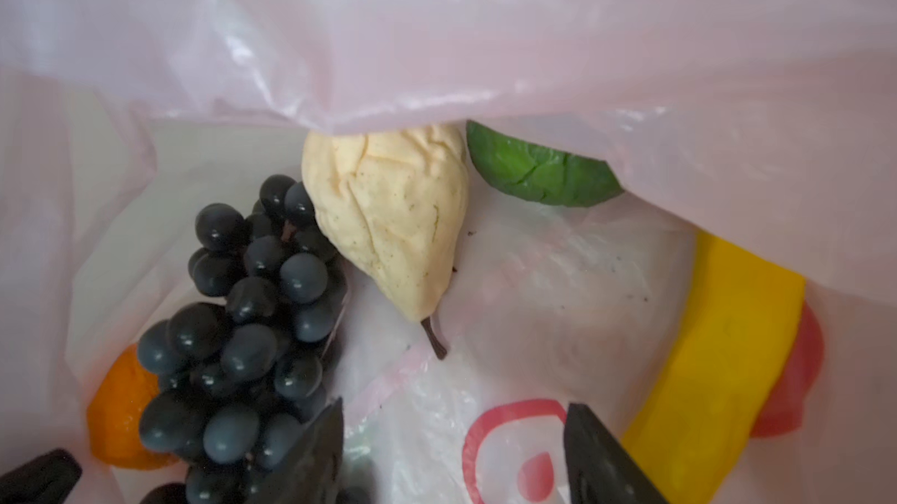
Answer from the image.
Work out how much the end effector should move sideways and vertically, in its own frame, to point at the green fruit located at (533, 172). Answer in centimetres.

Right by 3.0 centimetres and up by 4.0 centimetres

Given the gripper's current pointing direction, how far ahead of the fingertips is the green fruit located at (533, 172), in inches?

2.4 inches

